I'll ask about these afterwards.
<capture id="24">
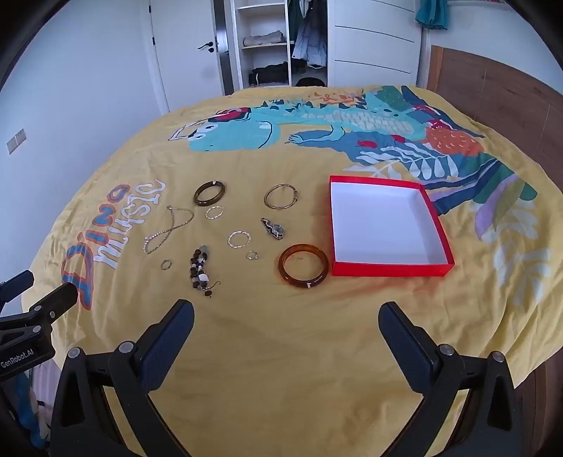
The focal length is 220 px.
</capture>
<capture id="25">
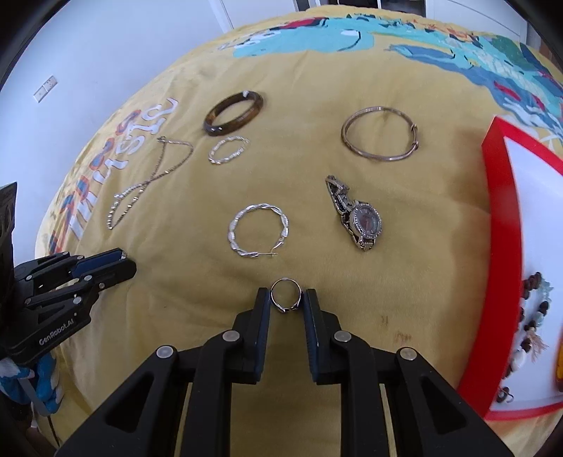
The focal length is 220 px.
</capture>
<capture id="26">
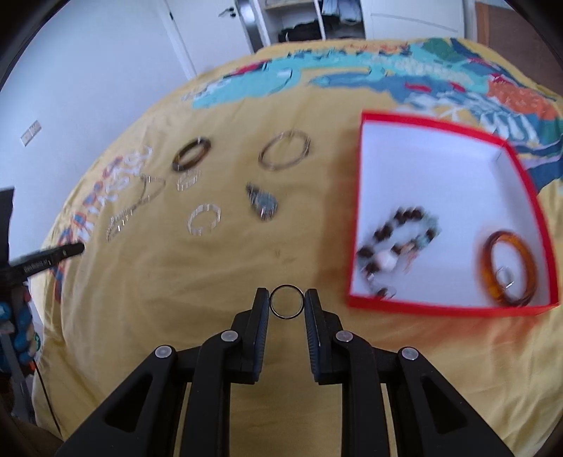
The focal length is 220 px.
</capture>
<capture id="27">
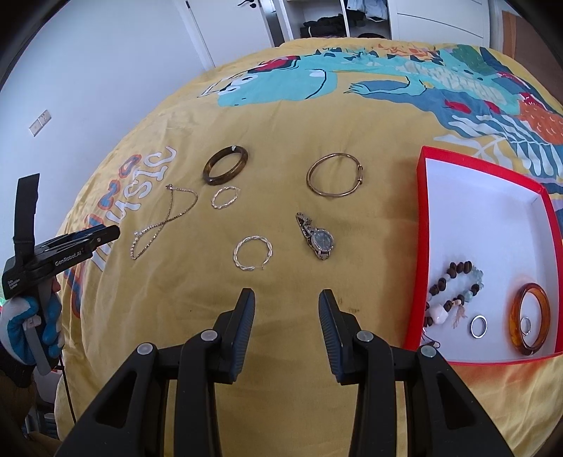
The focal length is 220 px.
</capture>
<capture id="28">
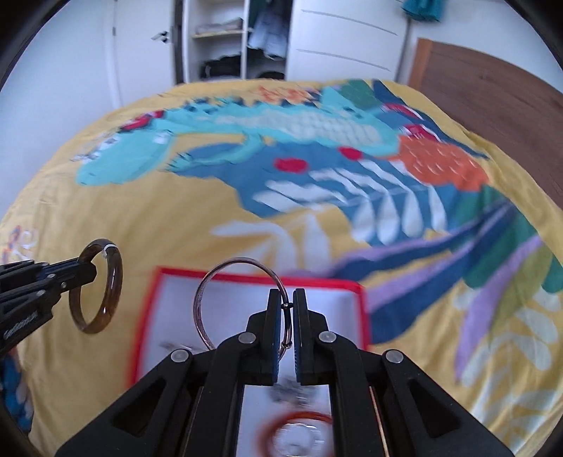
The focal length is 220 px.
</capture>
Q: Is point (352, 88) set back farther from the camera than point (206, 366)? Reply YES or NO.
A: YES.
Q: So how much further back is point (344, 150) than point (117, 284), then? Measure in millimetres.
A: 318
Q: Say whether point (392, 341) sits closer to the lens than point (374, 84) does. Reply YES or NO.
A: YES.
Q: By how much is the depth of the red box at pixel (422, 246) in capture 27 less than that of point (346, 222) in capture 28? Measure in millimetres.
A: 128
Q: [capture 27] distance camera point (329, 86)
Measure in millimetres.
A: 376
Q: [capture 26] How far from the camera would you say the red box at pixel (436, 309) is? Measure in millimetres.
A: 108
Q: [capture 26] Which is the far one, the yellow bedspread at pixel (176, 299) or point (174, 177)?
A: point (174, 177)
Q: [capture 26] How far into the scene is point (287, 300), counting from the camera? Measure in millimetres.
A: 156
